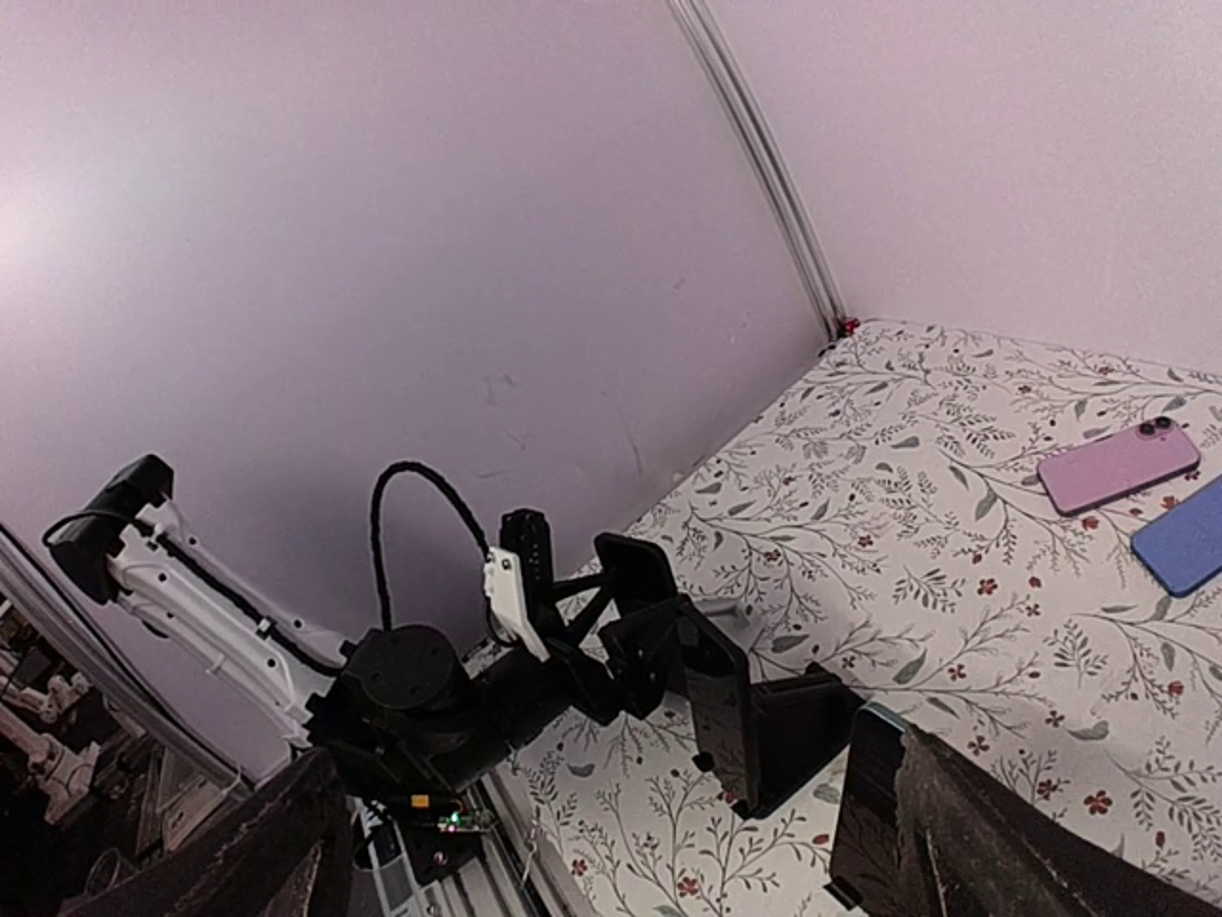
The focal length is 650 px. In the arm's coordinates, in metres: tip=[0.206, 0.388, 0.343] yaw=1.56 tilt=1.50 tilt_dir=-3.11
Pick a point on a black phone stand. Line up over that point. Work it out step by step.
Black phone stand: pixel (739, 736)
Spot straight below the gripper: below the picture
Gap right in the picture ≈ -0.046 m
Gap up in the picture ≈ 0.171 m
Picture right, in the arm's axes = (cos(yaw), sin(yaw)) = (cos(1.56), sin(1.56)) = (0.011, 1.000)
Picture up, in the arm's axes = (-sin(yaw), cos(yaw)) = (-1.000, 0.011)
Move = gap right × picture right + gap up × picture up = -0.046 × (0.011, 1.000) + 0.171 × (-1.000, 0.011) = (-0.172, -0.044) m
Goal = tip + move = (0.206, 0.388) + (-0.172, -0.044) = (0.034, 0.344) m
Length of the move = √((-0.172)² + (-0.044)²) = 0.178 m
Lined up to begin with (within 0.02 m)? 0.178 ≥ 0.02, so no
